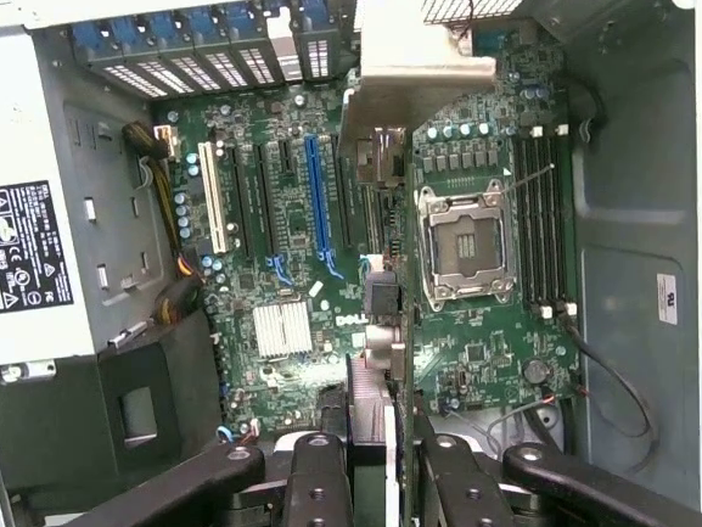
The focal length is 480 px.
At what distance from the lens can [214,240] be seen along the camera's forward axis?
373mm

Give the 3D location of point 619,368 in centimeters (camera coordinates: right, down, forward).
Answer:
(20.0, 7.8, 35.5)

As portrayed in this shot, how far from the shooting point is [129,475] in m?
0.263

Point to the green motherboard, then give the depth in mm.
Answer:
(479, 358), 407 mm

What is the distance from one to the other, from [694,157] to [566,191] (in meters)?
0.132

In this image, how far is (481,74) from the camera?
0.280ft

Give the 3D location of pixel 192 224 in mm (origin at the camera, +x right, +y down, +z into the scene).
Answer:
(-127, -31, 383)

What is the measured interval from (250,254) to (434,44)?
31.3cm

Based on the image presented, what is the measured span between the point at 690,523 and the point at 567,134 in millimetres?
359

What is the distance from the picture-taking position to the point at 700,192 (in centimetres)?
24.6

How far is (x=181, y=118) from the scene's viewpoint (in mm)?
374

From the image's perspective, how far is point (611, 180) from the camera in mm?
345

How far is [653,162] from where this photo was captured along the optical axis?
295mm

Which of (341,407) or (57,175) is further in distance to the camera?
(57,175)

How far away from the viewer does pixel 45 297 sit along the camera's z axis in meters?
0.244

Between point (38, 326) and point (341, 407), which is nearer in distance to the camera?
point (341, 407)

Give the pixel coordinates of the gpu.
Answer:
(382, 280)

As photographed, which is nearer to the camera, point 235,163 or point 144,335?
point 144,335

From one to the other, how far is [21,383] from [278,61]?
9.53 inches
